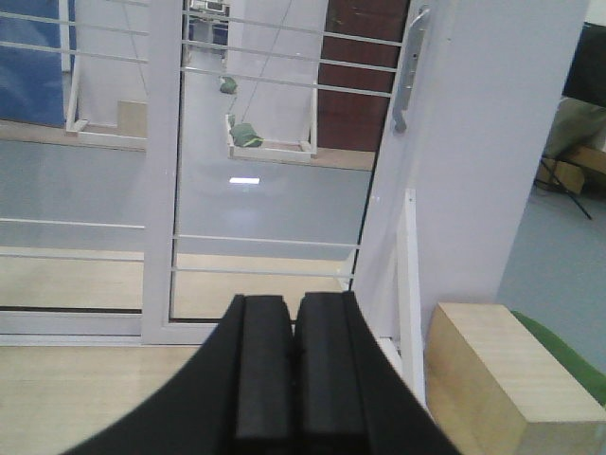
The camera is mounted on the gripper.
<question>How far is the surface at (x=231, y=414) from me, looking through this camera (cm)? Number only.</question>
<answer>8</answer>
<question>How far is the surface at (x=276, y=64) from me, looking through this camera (cm)? Number only.</question>
<answer>121</answer>
<question>How far is the surface at (x=199, y=208) from me, looking through this camera (cm)? Number only.</question>
<answer>134</answer>
